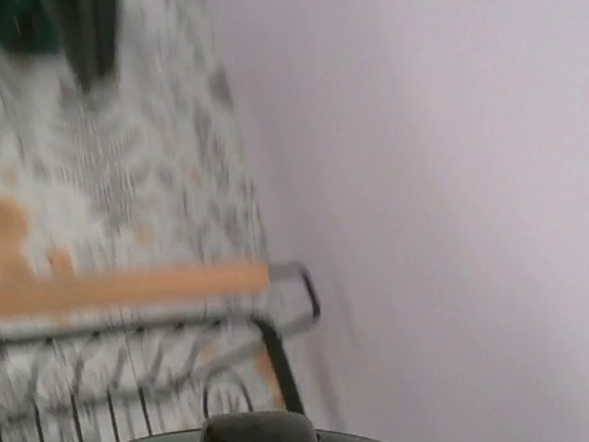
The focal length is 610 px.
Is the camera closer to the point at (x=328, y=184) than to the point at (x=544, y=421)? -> no
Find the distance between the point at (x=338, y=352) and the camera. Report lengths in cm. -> I'd estimate 55.0 cm.
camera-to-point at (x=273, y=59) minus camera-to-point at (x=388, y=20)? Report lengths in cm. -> The gap is 11.7 cm.
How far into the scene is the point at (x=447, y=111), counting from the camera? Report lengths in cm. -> 47.3 cm, roughly.
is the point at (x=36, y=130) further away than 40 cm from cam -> yes
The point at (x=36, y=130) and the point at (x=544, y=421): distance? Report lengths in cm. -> About 45.7 cm apart.
